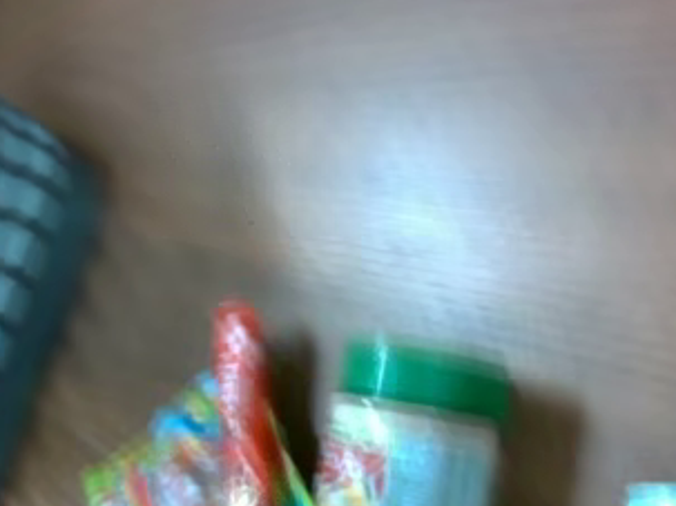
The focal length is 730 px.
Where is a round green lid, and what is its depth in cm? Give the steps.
Position in the image: (402, 373)
Edge pixels: (343, 361), (512, 394)
Apparent span = sqrt((512 - 343)**2 + (394 - 361)**2) = 172 px
Physical span ~ 6.6 cm
Distance from the camera = focal length * physical span / apparent span = 730 * 6.6 / 172 = 28.0 cm
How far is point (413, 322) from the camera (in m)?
0.34
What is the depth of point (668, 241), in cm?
27.6
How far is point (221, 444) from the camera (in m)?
0.38
